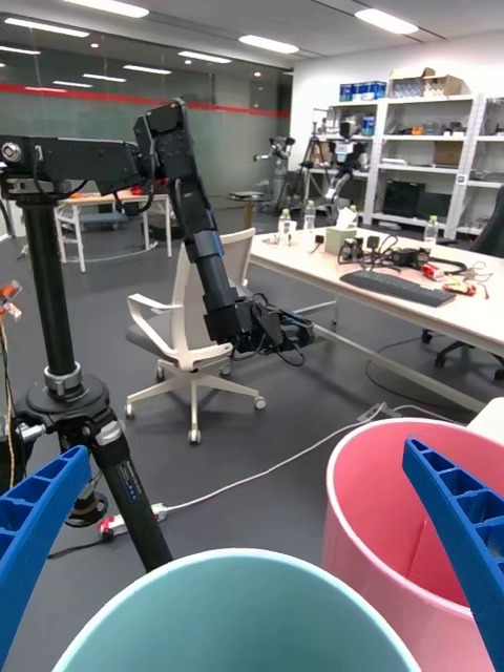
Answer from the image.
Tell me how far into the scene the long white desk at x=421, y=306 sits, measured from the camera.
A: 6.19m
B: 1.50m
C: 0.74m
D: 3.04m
B

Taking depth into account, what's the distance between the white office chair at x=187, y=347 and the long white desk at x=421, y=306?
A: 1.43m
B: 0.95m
B

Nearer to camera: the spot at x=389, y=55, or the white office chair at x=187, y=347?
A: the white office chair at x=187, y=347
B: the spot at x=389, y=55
A

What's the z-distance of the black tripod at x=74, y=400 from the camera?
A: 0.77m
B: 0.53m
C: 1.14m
B

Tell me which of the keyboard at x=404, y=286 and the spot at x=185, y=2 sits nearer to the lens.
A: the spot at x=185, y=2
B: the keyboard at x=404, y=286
B

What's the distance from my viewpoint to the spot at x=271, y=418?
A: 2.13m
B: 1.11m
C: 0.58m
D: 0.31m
A

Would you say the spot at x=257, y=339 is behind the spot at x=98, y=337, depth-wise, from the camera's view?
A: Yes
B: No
B

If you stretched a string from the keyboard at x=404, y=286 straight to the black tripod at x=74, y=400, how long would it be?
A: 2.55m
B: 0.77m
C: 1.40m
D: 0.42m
C

